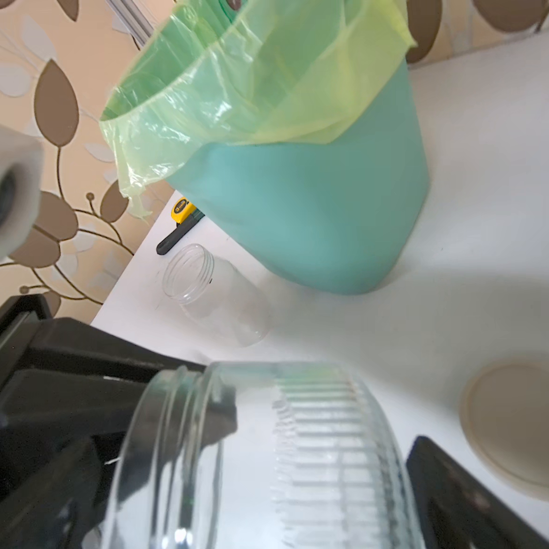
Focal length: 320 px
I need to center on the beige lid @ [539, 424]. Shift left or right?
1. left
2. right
2

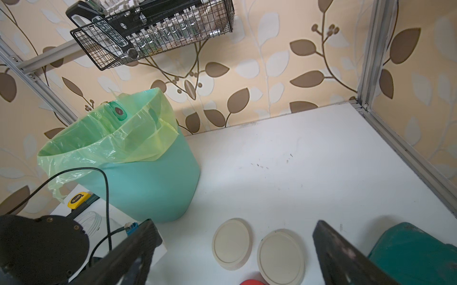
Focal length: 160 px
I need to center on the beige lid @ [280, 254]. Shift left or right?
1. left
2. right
2

